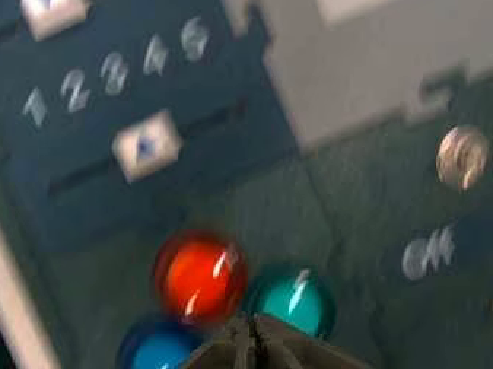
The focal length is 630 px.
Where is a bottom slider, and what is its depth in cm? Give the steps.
Pixel: (146, 146)
Edge pixels: (119, 161), (177, 132)
Span in pixels = sqrt((177 - 119)^2 + (161 - 132)^2) = 65 px
Actual span ≈ 2.2 cm
Depth = focal length * actual span / span in pixels = 630 * 2.2 / 65 = 21.3 cm
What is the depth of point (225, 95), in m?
0.216
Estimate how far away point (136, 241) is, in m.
0.219
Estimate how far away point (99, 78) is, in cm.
21.6
